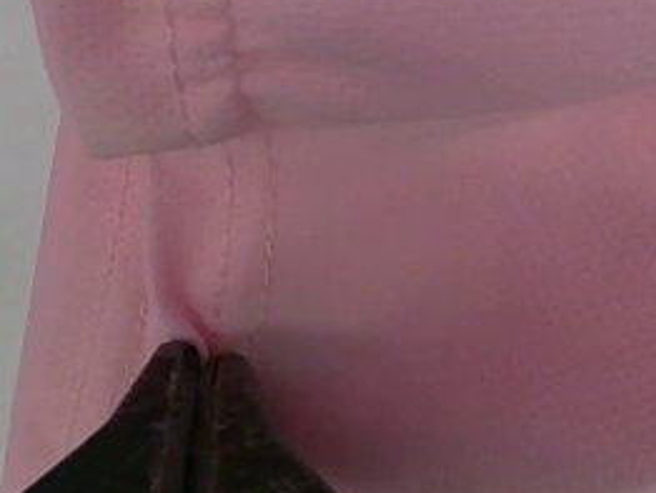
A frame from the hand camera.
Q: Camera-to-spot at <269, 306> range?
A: 14.0 cm.
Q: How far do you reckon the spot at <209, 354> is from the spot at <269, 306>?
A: 1.1 cm.
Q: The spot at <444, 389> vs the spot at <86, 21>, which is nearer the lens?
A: The spot at <86, 21>.
